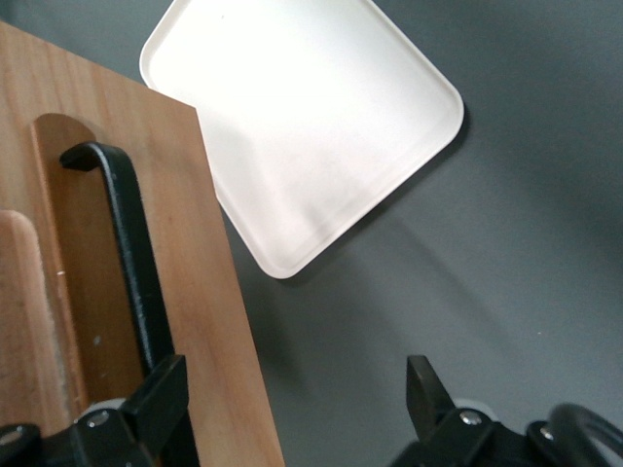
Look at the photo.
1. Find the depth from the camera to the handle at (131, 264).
About 5.6 in
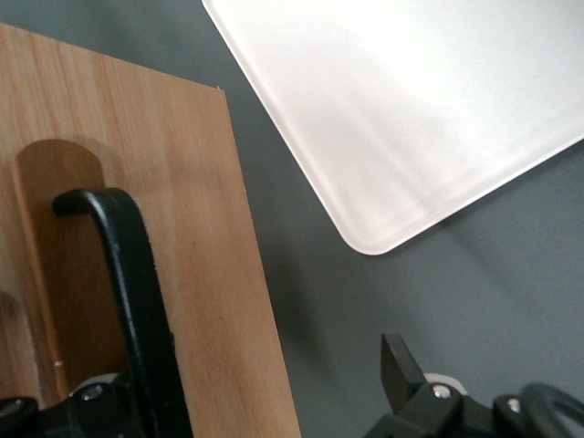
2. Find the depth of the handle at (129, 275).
About 4.2 in
